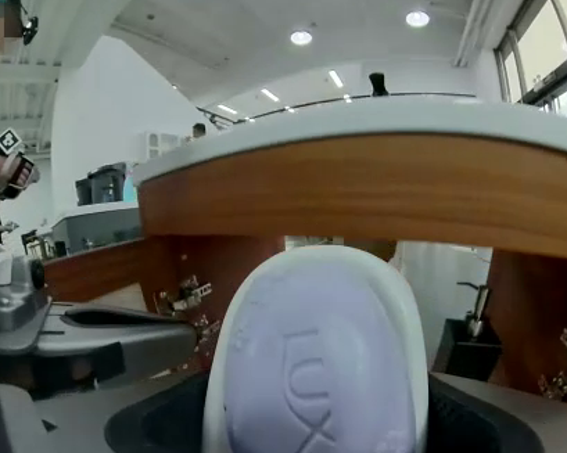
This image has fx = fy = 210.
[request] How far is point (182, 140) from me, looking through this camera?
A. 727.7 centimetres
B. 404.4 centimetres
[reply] B. 404.4 centimetres
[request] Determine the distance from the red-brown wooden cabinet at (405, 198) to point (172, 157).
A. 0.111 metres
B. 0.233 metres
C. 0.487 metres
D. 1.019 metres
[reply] B. 0.233 metres
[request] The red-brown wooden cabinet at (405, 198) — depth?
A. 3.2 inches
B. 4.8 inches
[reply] B. 4.8 inches
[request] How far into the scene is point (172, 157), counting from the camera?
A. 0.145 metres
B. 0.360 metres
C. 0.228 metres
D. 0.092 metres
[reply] C. 0.228 metres
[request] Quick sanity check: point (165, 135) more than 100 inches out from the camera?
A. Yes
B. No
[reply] A. Yes
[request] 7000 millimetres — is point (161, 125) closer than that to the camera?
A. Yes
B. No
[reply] A. Yes
